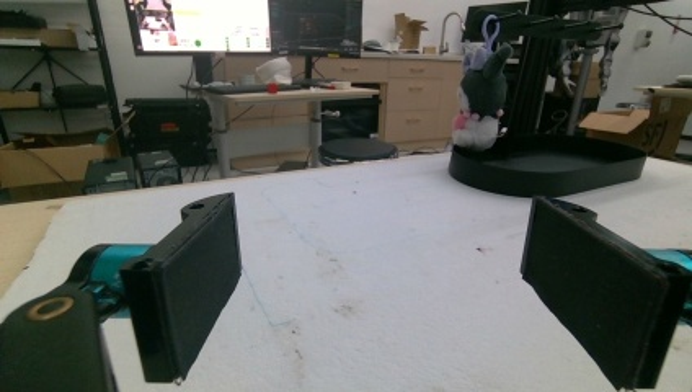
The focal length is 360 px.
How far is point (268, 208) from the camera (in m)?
0.37
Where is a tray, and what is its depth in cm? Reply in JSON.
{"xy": [524, 159], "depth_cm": 55.5}
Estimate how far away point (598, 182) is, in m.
0.41
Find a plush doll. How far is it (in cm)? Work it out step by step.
Pixel: (477, 133)
Endpoints: (476, 150), (486, 49)
Size in pixels = √((486 - 476)² + (150 - 49)²) = 101 px
Physical size ≈ 12.5 cm
Distance = focal length · physical size / size in pixels = 360 · 12.5 / 101 = 44.6 cm
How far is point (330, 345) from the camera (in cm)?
18.6
